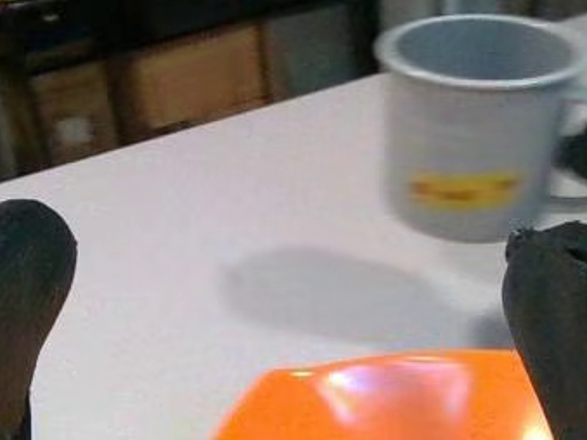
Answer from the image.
In this photo, of the point at (567, 371) and the point at (281, 336), the one closer to the camera is the point at (567, 371).
The camera is separated from the point at (44, 330) by 8.8 centimeters.
From the look of it, the point at (208, 281) is 41.9 centimeters from the camera.
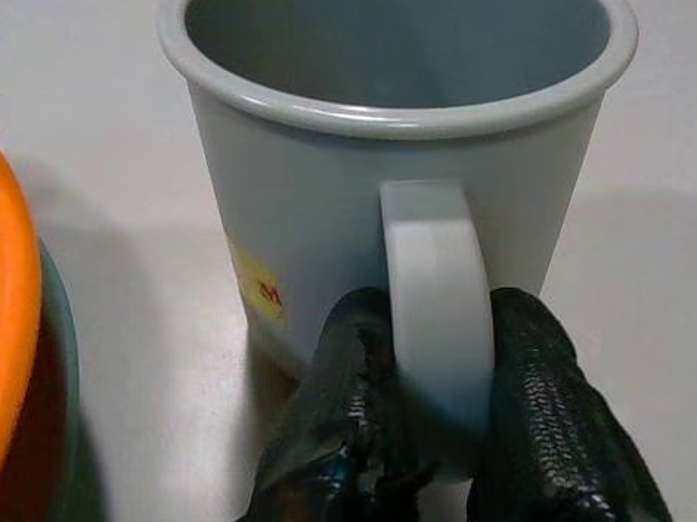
In this photo, of the point at (504, 49) and the point at (92, 285), the one closer to the camera is the point at (504, 49).
The camera is separated from the point at (632, 379) by 14.7 centimeters.
From the look of it, the point at (564, 27) is 11.6 centimeters from the camera.
